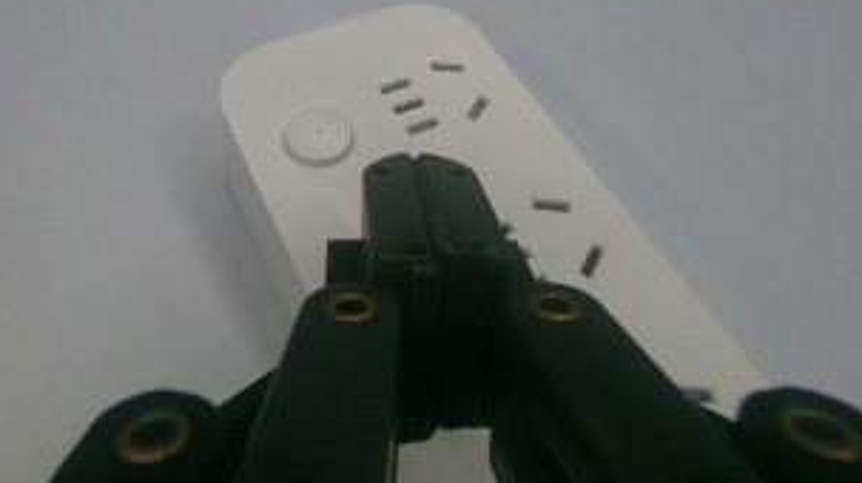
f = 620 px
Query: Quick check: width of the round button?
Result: 1.4 centimetres
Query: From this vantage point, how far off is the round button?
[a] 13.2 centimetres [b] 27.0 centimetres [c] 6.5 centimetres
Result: a
